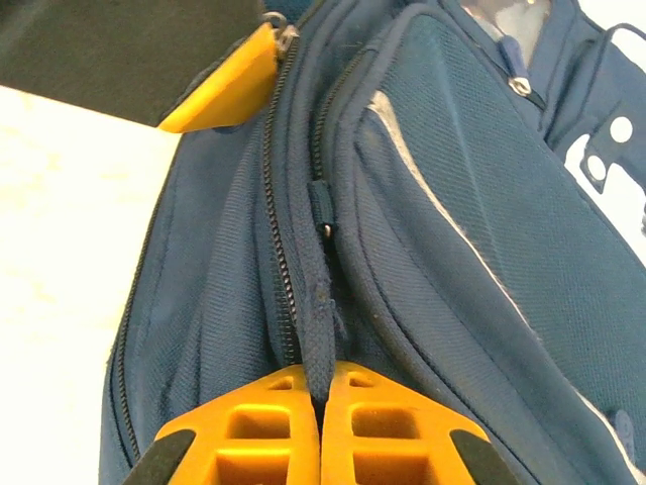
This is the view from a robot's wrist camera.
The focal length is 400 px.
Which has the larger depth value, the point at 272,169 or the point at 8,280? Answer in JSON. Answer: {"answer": "point at 8,280"}
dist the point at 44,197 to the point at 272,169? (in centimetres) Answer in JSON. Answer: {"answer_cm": 14.8}
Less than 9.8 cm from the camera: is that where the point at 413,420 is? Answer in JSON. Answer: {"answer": true}
